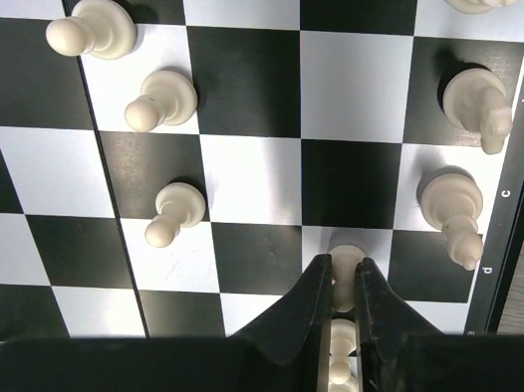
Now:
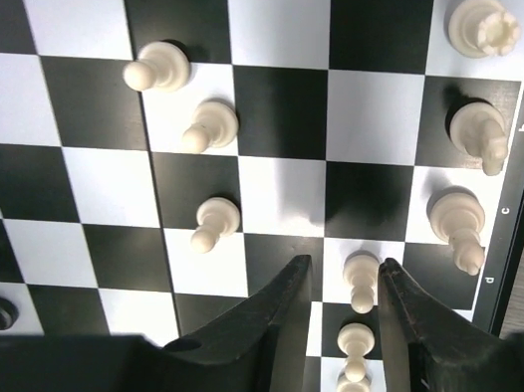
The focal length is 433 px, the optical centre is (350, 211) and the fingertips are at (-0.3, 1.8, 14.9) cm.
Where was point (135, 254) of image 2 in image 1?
[90, 247]
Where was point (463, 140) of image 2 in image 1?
[459, 113]
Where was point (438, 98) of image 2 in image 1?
[429, 64]
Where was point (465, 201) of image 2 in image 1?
[461, 183]
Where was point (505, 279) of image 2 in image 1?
[505, 268]
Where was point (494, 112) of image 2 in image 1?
[495, 80]
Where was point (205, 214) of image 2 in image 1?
[164, 202]
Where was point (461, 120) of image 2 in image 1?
[456, 90]
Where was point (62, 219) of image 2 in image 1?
[2, 210]
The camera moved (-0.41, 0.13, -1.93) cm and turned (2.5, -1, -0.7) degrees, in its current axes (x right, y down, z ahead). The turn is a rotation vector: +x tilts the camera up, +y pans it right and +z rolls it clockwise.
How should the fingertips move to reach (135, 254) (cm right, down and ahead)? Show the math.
In image 1: (90, 247)
Lens distortion: small
With the camera's turn undone = (90, 247) rotated by (-2.5, 1, 0.7) degrees = (99, 263)
Shift in x = 99 − 135 = -36 px
Pixels from centre = 99 − 350 = -251 px
Depth = (focal length × move right − pixels from centre × move ahead) / shift = (433 × (-0.41) − (-251) × (-1.93)) / (-36) = (-177.53 − 484.43) / (-36) = -661.96 / (-36) = 18.4 cm
Right of the camera = (x − centre x) × depth / focal length = (135 − 350) × 18.4 / 433 = -9.1 cm
Down from the camera = (y − centre y) × depth / focal length = (254 − 211) × 18.4 / 433 = 1.8 cm
Offset = (right, down, depth) − fingertips = (-9.1, 1.8, 18.4) − (-0.3, 1.8, 14.9) = (-8.8, 0.0, 3.5) cm
If I closed now, would that point be between the fingertips? no
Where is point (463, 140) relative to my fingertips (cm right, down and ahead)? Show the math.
In image 1: (459, 113)
Lens distortion: small
With the camera's turn undone = (459, 113) rotated by (-2.5, 1, 0.7) degrees = (467, 134)
Shift in y = 134 − 140 = -6 px, too small to triangulate
Depth by eye ≈ 14.0 cm
Right of the camera = (x − centre x) × depth / focal length = (463 − 350) × 14.0 / 433 = 3.7 cm
Down from the camera = (y − centre y) × depth / focal length = (140 − 211) × 14.0 / 433 = -2.3 cm
Offset = (right, down, depth) − fingertips = (3.7, -2.3, 14.0) − (-0.3, 1.8, 14.9) = (4.0, -4.1, -0.9) cm
If I closed now, would that point be between the fingertips? no
